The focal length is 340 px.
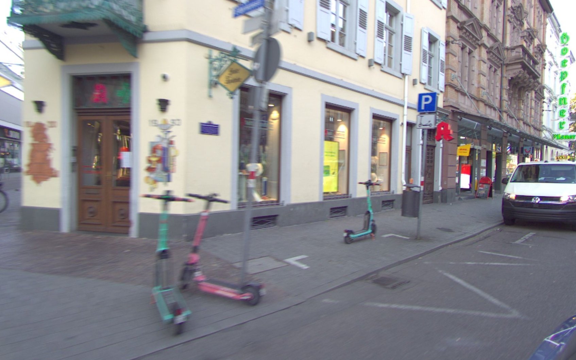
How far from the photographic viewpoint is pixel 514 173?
1074 cm

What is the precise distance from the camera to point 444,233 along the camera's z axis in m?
8.35

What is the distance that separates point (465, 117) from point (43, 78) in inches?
632

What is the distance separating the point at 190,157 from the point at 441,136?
981 cm

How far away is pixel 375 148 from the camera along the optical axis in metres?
12.6

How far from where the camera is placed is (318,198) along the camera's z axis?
29.3 feet

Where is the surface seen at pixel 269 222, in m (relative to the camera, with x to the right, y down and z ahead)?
(-0.43, 0.96, 7.97)

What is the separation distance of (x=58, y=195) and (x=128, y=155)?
165 cm

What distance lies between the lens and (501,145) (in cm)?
2101

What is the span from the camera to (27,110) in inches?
269

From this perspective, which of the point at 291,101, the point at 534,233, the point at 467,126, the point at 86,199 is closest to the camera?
the point at 86,199

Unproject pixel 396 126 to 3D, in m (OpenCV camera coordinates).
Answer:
(3.81, -1.80, 11.89)

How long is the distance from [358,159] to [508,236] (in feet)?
13.7

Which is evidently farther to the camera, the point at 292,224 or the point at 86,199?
the point at 292,224

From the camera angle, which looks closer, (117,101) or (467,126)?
(117,101)

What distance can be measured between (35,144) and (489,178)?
732 inches

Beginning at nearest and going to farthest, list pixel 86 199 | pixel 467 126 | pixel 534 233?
pixel 86 199 → pixel 534 233 → pixel 467 126

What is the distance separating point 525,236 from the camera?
27.0ft

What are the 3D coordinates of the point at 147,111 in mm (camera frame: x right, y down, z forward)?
(-2665, -1247, 6330)

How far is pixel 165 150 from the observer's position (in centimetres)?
625

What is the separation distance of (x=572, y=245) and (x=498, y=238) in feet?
4.30

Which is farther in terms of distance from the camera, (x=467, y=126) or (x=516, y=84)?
(x=516, y=84)

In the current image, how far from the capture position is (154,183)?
636 centimetres
